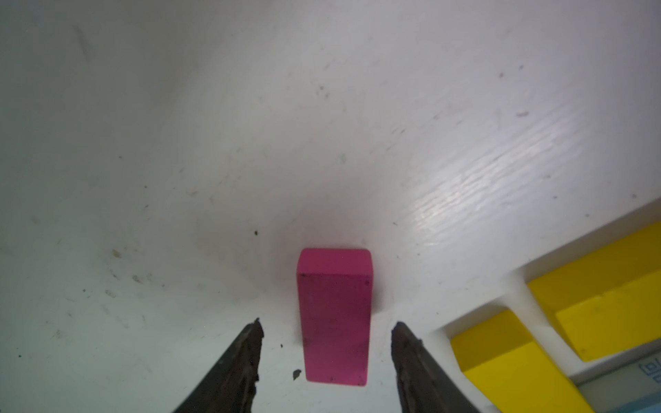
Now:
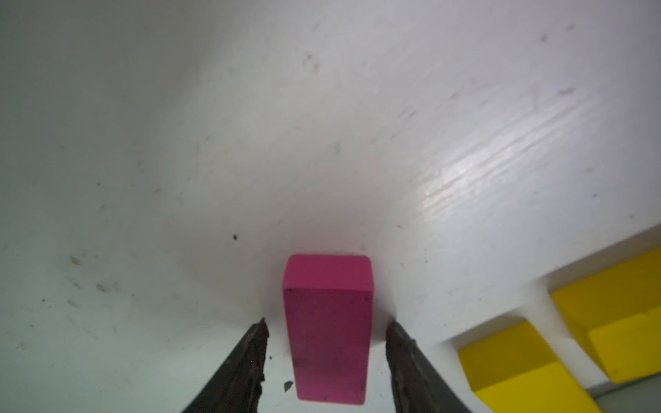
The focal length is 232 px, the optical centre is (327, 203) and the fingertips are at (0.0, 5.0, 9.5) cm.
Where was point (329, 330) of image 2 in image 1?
[335, 311]
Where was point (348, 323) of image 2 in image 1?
[352, 305]
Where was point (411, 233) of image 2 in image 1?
[405, 230]
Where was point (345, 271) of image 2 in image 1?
[349, 261]
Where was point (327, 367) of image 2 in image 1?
[333, 347]
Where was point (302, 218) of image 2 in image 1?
[313, 216]
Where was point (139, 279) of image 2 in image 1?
[170, 270]
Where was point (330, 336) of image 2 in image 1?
[335, 317]
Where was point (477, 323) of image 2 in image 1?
[466, 312]
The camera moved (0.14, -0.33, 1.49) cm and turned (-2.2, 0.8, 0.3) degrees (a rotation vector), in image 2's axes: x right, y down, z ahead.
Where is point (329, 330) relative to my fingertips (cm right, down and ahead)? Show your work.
Match in image 1: (335, 311)
Lens distortion: small
Without the rotation = (335, 311) rotated by (2.2, -0.8, -0.3) degrees = (332, 300)
Parallax in y = 300 - 330 = -30 px
Pixels from centre = 300 - 203 = 97 px
Depth = (focal length * move down - pixels from centre * move ahead) / parallax = (232 * (-0.33) - 97 * 1.49) / (-30) = (-76.56 - 144.53) / (-30) = -221.09 / (-30) = 7.4 cm
Right of the camera ~ 0.1 cm
Down from the camera ~ 3.8 cm
Offset = (right, down, depth) - fingertips = (0.1, 3.8, 7.4) - (0.0, 5.0, 9.5) = (0.1, -1.2, -2.1) cm
Would the fingertips close on that exact spot? no
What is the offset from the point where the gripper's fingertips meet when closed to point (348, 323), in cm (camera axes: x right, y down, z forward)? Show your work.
Match in image 1: (352, 305)
Lens distortion: small
Without the rotation = (352, 305) rotated by (2.2, -0.8, -0.3) degrees = (349, 294)
Parallax in y = 294 - 323 = -29 px
Pixels from centre = 294 - 203 = 91 px
Depth = (focal length * move down - pixels from centre * move ahead) / parallax = (232 * (-0.33) - 91 * 1.49) / (-29) = (-76.56 - 135.59) / (-29) = -212.15 / (-29) = 7.3 cm
Right of the camera ~ 0.7 cm
Down from the camera ~ 3.6 cm
Offset = (right, down, depth) - fingertips = (0.7, 3.6, 7.3) - (0.0, 5.0, 9.5) = (0.7, -1.4, -2.2) cm
Would the fingertips close on that exact spot? no
